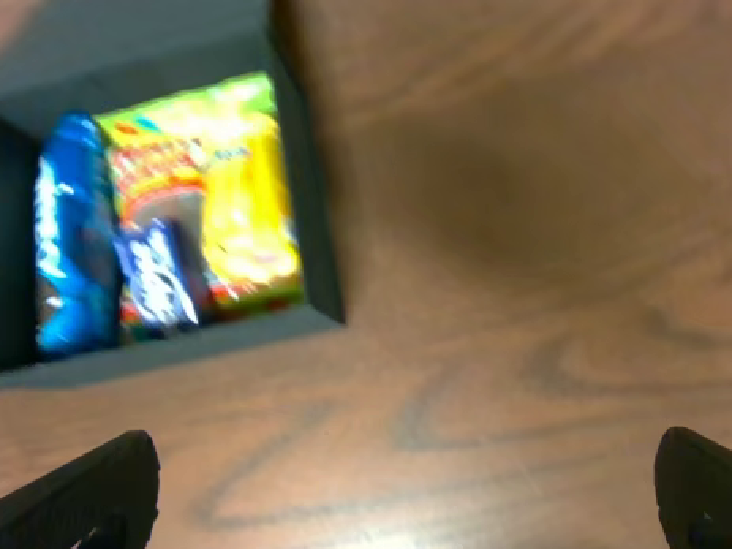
> The gripper needs to line up with the blue snack bar at (146,247); what side-to-side move does that take?
A: left 15.4 cm
B: right 15.4 cm
A
> If we only count the gripper's forward direction, how far is the blue snack bar at (146,247) from the fingertips?
A: 21.4 cm
B: 30.9 cm
A
